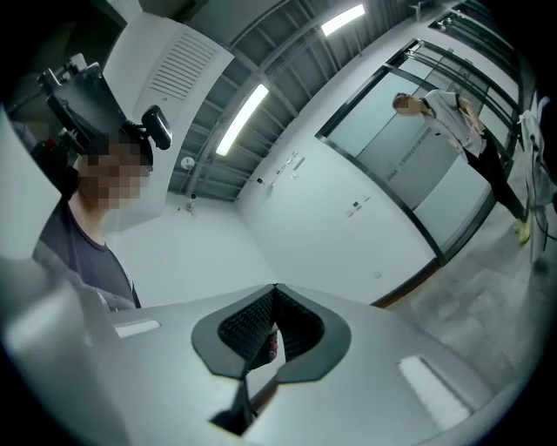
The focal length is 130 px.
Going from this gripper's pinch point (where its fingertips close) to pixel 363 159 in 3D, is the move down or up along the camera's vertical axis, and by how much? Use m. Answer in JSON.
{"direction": "up", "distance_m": 0.902}

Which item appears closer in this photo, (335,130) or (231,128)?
(231,128)

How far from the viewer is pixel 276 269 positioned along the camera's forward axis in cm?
237.8

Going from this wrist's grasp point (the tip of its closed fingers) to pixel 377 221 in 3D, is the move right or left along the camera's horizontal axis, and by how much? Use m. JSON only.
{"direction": "right", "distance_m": 1.289}

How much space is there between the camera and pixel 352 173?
5.452ft

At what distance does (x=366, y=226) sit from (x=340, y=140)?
4.475ft

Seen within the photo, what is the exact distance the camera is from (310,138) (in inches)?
81.43

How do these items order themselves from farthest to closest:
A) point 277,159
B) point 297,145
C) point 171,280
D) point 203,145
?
point 277,159 → point 297,145 → point 203,145 → point 171,280

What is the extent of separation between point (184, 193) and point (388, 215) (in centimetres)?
338.7

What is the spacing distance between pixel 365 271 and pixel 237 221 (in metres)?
2.53

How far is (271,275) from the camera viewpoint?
7.716 ft

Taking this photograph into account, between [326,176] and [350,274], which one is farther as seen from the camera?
[326,176]

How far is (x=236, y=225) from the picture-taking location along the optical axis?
2736 mm

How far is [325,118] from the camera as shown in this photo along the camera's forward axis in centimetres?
189.6

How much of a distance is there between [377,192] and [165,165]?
8.641ft

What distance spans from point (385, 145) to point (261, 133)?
212.0cm

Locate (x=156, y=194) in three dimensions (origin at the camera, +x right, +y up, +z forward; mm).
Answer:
(-1595, 328, 1363)

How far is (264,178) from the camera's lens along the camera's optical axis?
8.826 ft

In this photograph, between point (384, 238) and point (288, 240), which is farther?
point (288, 240)

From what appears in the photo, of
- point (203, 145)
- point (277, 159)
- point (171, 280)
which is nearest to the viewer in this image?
point (171, 280)

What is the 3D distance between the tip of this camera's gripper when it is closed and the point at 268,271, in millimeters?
2445

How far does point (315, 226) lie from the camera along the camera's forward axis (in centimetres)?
197.5

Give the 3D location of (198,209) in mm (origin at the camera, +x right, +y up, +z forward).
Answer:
(-1505, 193, 2315)

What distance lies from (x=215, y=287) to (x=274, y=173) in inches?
86.11

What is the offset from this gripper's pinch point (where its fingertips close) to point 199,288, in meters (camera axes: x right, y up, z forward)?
(-0.952, -0.804, 1.280)

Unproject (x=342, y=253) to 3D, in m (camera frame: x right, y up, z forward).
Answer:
(0.911, -0.481, 1.704)

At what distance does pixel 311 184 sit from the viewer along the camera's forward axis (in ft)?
6.71
